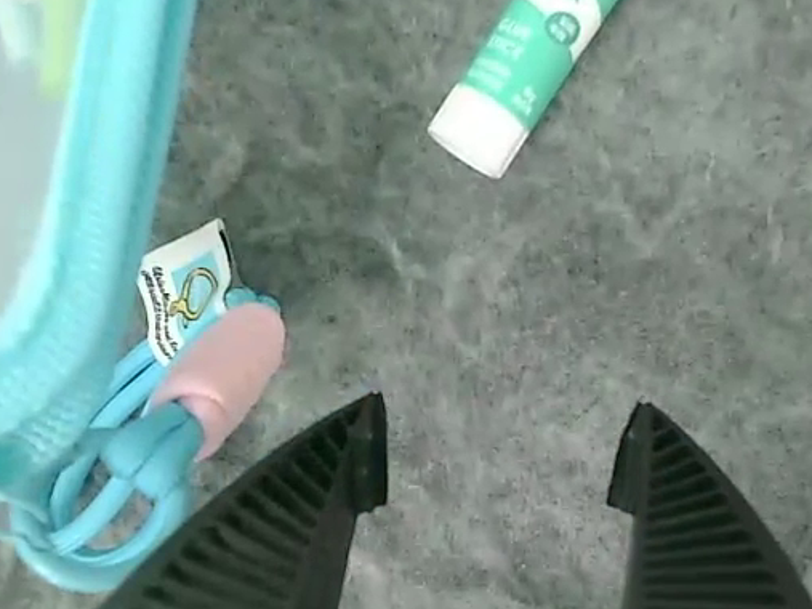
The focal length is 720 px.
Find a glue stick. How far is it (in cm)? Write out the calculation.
Location: (538, 42)
Endpoints: (510, 4), (581, 52)
Size in the image = √((581 − 510)² + (52 − 4)²) = 86 px
Physical size ≈ 1.9 cm
Depth = focal length × physical size / size in the image = 720 × 1.9 / 86 = 15.9 cm
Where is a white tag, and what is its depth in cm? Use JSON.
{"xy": [186, 290], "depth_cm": 17.7}
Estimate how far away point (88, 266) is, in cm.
10.3
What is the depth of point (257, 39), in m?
0.176
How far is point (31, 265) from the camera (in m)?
0.100
